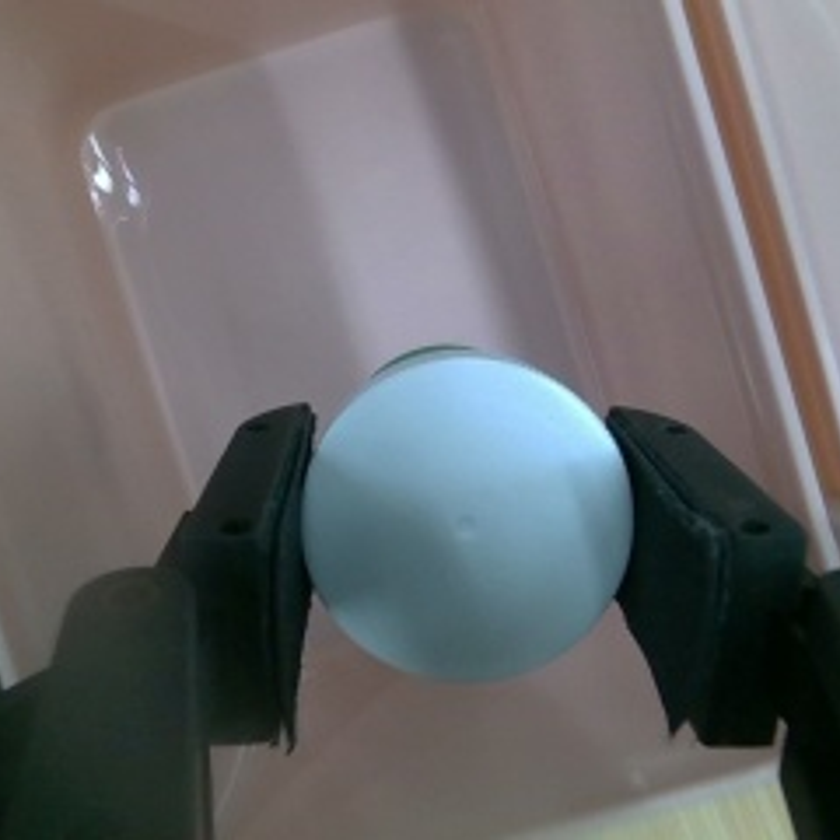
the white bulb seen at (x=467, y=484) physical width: 1.5 inches.
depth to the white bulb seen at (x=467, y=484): 3.4 inches.
